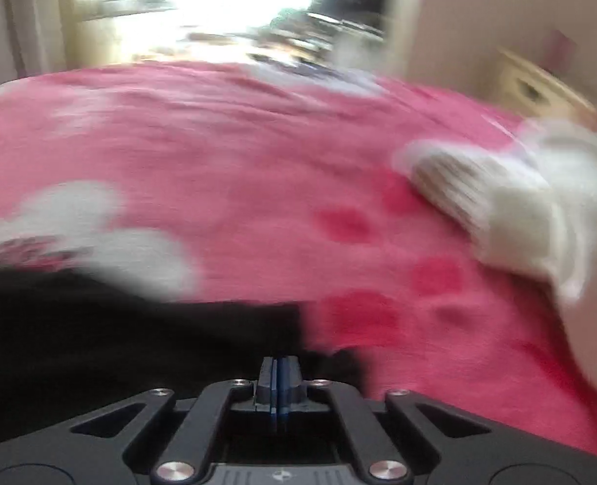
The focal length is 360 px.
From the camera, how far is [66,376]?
116 mm

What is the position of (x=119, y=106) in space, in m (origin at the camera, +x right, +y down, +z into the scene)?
(-0.205, -0.165, 0.370)

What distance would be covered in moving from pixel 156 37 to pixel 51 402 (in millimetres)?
2759

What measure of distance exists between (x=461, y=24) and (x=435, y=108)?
3.513 feet

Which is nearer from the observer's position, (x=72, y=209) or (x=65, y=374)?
(x=65, y=374)

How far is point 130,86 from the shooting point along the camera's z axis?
0.417 meters

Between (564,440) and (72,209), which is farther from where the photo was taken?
(72,209)

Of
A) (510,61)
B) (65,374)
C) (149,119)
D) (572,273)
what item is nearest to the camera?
(65,374)

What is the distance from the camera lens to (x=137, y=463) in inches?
2.24

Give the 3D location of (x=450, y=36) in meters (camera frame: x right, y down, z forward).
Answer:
(0.601, -0.830, 1.193)

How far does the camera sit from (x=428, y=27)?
119.9cm

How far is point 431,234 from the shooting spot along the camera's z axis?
26.0 cm

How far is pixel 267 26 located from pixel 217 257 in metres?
2.098

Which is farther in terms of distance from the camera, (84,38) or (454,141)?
(84,38)

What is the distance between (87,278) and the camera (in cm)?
17.6

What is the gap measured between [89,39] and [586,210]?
2146 millimetres

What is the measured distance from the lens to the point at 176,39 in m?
2.338

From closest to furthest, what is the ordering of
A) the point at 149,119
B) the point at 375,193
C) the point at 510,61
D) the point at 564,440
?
1. the point at 564,440
2. the point at 375,193
3. the point at 149,119
4. the point at 510,61

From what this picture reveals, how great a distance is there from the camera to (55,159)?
0.288 metres

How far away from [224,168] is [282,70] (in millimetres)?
275

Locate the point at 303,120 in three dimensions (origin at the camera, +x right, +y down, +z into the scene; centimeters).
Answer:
(0.6, -12.9, 37.1)

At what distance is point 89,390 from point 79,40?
202.1cm

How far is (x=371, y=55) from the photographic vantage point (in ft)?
5.027
